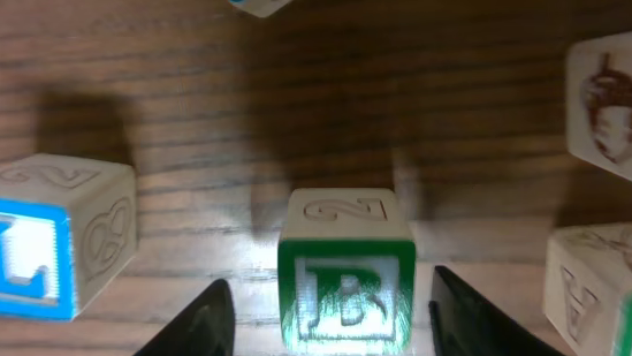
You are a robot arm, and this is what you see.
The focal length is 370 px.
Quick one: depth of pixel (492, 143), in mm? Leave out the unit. 102
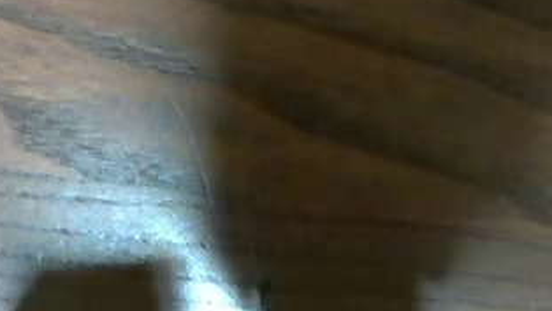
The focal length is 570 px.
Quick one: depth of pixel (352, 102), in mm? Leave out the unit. 100
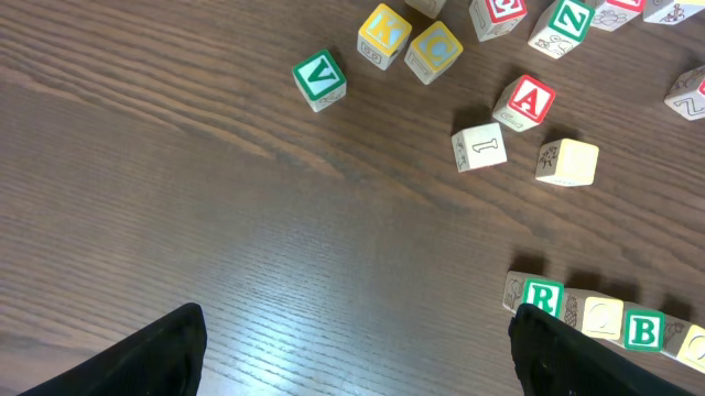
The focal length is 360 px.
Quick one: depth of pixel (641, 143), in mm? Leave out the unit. 301
